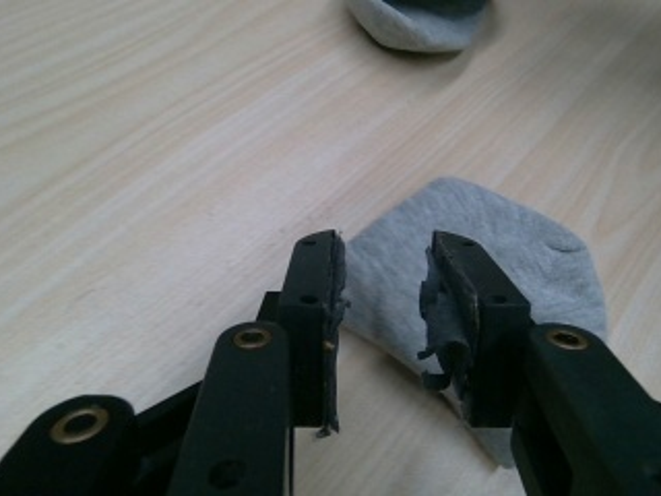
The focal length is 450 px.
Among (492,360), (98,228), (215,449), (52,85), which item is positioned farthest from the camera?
(52,85)

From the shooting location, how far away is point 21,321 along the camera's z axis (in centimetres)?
13.9

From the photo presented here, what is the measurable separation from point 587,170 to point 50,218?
0.705 ft

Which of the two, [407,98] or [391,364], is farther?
[407,98]

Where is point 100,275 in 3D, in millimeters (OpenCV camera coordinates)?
(-75, 9, 148)

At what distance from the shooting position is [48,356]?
0.134 metres

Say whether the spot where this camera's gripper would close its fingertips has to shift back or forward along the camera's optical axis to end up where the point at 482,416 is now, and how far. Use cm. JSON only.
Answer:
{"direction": "back", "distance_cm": 3.5}

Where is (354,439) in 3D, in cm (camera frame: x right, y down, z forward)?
(0.7, 5.5, 13.0)

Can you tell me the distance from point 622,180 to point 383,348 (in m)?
0.139

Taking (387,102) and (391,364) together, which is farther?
(387,102)

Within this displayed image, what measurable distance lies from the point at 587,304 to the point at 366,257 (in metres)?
0.069

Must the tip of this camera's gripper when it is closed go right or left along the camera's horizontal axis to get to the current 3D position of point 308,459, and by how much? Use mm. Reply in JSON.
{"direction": "left", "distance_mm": 20}

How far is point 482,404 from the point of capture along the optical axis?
0.253 feet

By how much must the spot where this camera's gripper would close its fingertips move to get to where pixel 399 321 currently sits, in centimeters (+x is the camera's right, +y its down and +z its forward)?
(0.4, 1.2, 0.4)

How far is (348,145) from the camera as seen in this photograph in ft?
0.616

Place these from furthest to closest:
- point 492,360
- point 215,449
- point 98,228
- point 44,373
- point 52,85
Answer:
point 52,85 → point 98,228 → point 44,373 → point 492,360 → point 215,449

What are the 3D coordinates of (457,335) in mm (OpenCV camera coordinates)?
(23, 16, 80)

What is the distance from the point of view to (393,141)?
0.191 meters

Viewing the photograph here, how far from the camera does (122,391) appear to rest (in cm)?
13.1

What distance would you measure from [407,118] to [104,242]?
13.2 cm

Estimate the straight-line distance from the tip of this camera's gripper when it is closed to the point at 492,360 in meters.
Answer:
0.042

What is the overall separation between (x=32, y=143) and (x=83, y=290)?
0.226ft

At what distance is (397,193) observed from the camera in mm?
177

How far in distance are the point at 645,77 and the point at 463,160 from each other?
0.133 meters

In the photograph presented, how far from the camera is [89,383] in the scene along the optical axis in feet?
0.431

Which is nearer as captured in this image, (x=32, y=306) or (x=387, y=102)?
(x=32, y=306)

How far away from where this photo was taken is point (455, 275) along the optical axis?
85mm
